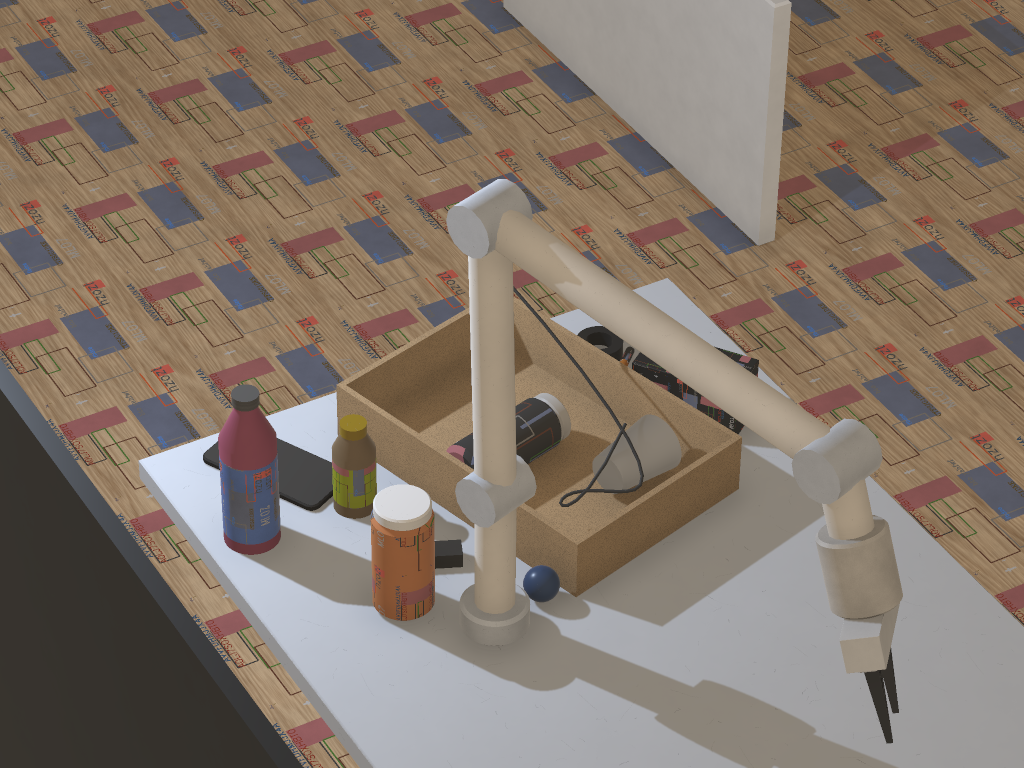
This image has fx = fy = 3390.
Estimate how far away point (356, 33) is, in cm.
599.6
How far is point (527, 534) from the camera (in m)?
3.666
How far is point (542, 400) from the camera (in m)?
3.818
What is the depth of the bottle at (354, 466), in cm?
370.5
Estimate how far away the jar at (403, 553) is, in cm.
376.4
